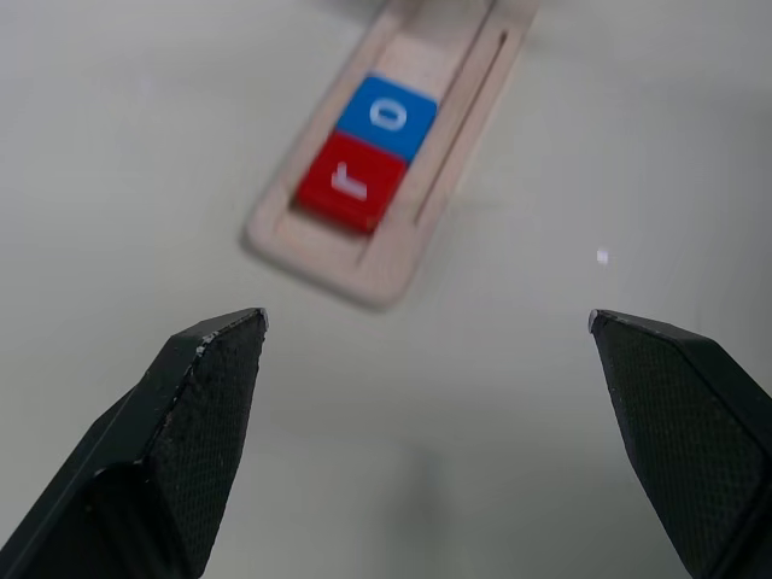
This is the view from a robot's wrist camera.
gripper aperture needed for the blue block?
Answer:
3.0 cm.
